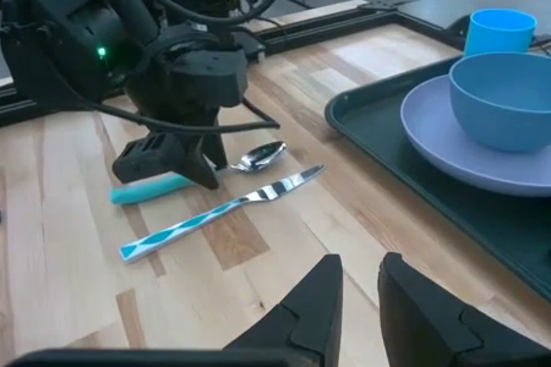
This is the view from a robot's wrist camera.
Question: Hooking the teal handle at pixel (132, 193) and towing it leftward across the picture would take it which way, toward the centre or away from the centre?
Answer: away from the centre

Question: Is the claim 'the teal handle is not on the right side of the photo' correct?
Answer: yes

